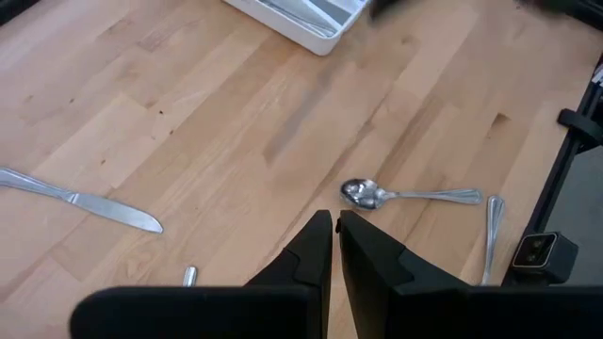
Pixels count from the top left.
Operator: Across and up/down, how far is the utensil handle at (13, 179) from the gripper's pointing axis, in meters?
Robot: left by 0.344 meters / down by 0.071 meters
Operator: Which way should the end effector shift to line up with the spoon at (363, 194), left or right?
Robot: right
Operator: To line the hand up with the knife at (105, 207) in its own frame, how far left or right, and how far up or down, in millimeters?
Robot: left by 235 millimeters / down by 99 millimeters
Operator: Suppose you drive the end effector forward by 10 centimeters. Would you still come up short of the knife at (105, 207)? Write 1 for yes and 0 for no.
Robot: 1
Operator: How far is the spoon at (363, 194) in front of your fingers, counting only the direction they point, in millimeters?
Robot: 226 millimeters
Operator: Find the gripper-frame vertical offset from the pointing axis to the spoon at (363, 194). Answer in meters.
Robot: down by 0.089 meters
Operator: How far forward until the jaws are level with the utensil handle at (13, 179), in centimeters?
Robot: 22.5 centimeters
